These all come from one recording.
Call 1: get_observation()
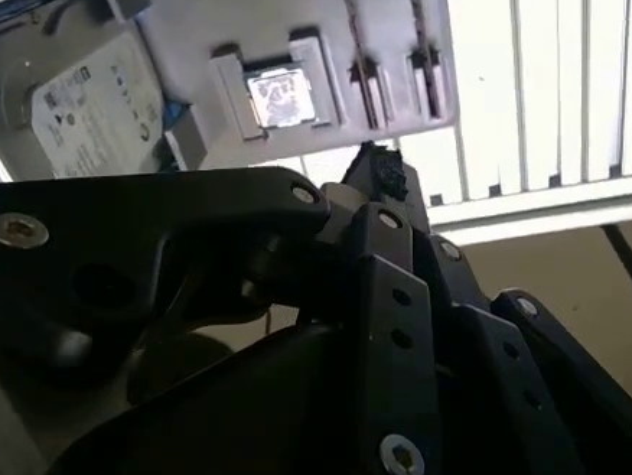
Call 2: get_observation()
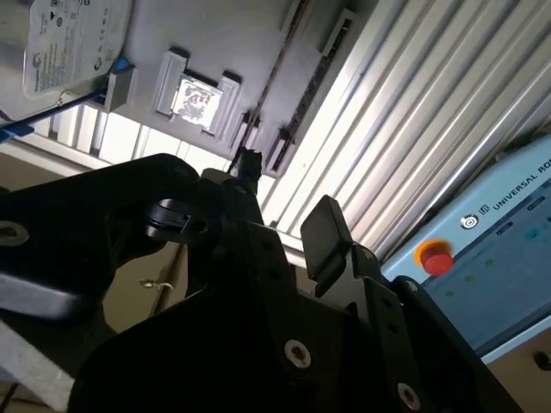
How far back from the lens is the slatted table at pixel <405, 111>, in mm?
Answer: 314mm
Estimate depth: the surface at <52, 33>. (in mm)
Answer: 183mm
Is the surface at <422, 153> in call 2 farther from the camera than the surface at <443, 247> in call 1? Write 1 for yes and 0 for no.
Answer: 1
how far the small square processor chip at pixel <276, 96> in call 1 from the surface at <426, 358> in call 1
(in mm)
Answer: 271mm
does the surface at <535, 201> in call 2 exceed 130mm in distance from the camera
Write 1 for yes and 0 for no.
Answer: 1
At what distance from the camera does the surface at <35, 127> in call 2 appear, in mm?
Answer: 321mm
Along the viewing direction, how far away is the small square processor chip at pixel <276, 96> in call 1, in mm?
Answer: 331mm
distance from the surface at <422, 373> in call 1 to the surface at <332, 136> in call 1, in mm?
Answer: 287mm
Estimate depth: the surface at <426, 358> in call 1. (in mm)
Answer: 81mm
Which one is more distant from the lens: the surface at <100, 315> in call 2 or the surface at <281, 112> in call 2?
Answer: the surface at <281, 112> in call 2
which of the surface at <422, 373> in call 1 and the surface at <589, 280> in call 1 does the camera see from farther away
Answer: the surface at <589, 280> in call 1
